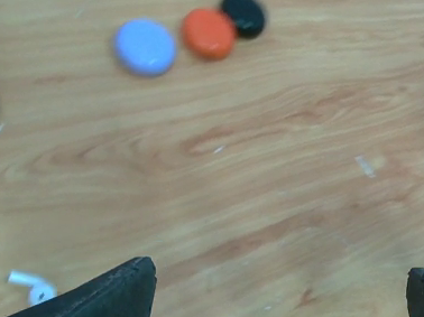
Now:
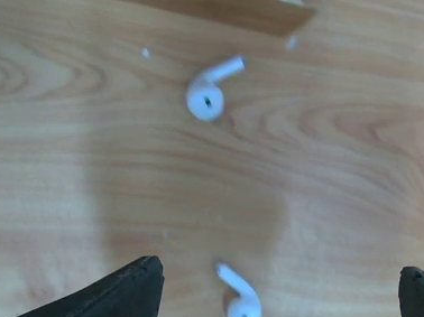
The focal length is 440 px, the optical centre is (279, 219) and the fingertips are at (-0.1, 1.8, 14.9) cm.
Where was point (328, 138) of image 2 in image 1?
[53, 172]
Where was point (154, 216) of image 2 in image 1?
out of view
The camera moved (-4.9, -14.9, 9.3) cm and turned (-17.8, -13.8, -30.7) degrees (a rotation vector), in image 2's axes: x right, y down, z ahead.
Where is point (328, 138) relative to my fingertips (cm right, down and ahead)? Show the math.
In image 1: (53, 172)
Lens distortion: small
Corrected for the turn = (53, 172) rotated by (17.8, 13.8, 30.7) degrees = (245, -50)
Disparity in y = -50 - 138 = -188 px
Pixels from centre = -50 - 219 = -269 px
Depth = (focal length * move down - pixels from centre * move ahead) / disparity = (440 * (-14.9) - (-269) * 9.3) / (-188) = (-6556 - (-2501.7)) / (-188) = -4054.3 / (-188) = 21.6 cm
Right of the camera = (x - centre x) * depth / focal length = (328 - 279) * 21.6 / 440 = 2.4 cm
Down from the camera = (y - centre y) * depth / focal length = (138 - 219) * 21.6 / 440 = -4.0 cm
Offset = (right, down, depth) - fingertips = (2.4, -4.0, 21.6) - (-0.1, 1.8, 14.9) = (2.5, -5.8, 6.7) cm
Would the fingertips close on that exact spot? no
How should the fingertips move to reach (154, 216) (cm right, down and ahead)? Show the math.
In image 1: out of view, so can't triangulate
Depth by eye: about 19.7 cm
Right of the camera = (x - centre x) * depth / focal length = (154 - 279) * 19.7 / 440 = -5.6 cm
Down from the camera = (y - centre y) * depth / focal length = (216 - 219) * 19.7 / 440 = -0.1 cm
Offset = (right, down, depth) - fingertips = (-5.6, -0.1, 19.7) - (-0.1, 1.8, 14.9) = (-5.5, -1.9, 4.8) cm
Would the fingertips close on that exact spot? no
